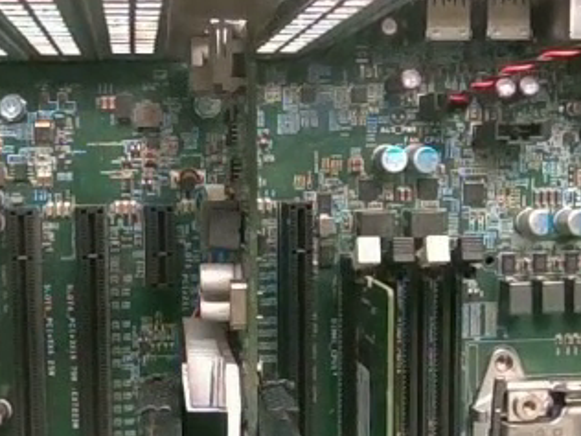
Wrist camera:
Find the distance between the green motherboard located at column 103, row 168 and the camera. 21 cm.
